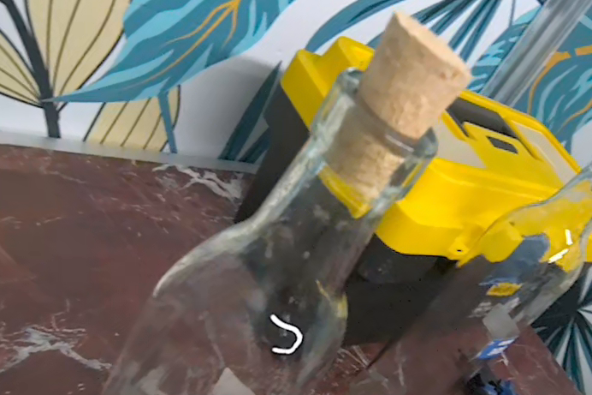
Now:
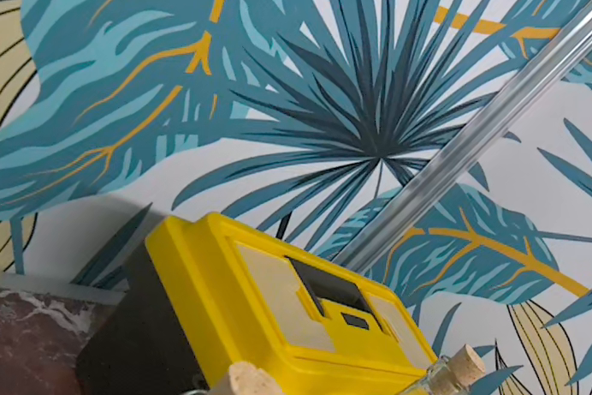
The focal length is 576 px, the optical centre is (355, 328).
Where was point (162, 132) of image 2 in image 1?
out of view
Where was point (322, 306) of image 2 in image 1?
[466, 128]
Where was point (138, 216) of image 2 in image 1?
[270, 77]
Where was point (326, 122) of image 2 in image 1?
out of view
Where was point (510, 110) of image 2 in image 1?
out of view
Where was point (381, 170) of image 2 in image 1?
out of view
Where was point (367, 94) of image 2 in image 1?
out of view
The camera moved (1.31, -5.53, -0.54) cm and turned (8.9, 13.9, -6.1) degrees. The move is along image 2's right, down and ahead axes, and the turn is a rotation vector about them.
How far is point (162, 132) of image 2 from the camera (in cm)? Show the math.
Same point in image 1: out of view, so can't triangulate
Estimated depth ≈ 51.7 cm
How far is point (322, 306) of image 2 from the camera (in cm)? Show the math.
Same point in image 1: (466, 128)
Lens distortion: small, but non-square pixels can throw off triangulation
Estimated depth ≈ 50.5 cm
